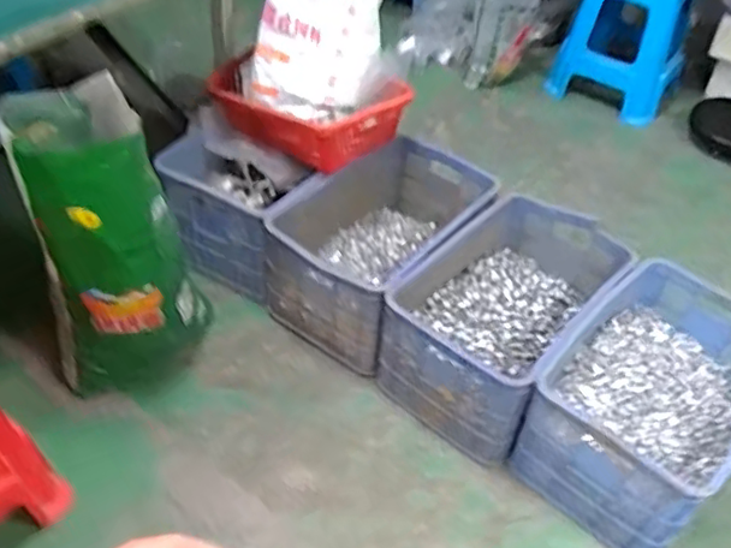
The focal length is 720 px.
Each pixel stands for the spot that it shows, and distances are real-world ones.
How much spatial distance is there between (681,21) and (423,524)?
199.3 centimetres

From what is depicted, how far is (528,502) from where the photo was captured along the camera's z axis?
4.794 feet

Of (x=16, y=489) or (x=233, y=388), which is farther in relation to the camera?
(x=233, y=388)

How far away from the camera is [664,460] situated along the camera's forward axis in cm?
138.6

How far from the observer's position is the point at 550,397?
1.369 metres

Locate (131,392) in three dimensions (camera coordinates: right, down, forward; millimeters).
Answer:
(-519, 263, 1611)

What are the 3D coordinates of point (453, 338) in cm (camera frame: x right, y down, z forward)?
(19.3, 14.1, 157.1)

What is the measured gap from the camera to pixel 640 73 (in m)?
2.592

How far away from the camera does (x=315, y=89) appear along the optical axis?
180.2cm

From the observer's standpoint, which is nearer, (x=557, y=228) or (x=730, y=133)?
(x=557, y=228)

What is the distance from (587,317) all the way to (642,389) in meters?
0.187

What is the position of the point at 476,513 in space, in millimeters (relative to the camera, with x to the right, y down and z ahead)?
(223, 481, 1439)

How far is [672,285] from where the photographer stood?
164.8cm

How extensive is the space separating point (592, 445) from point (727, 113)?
158.1 centimetres

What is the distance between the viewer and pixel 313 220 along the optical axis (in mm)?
2081

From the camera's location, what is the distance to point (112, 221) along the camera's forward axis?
1.301m

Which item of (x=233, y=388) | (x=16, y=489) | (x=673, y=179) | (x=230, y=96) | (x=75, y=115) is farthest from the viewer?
(x=673, y=179)

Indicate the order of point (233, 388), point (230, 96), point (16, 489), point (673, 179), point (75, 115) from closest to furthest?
point (16, 489)
point (75, 115)
point (233, 388)
point (230, 96)
point (673, 179)

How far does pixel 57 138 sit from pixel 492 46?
1696 millimetres

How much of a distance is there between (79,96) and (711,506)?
4.946 feet

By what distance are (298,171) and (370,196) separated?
29.0cm

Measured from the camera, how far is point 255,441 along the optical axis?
154.3 cm
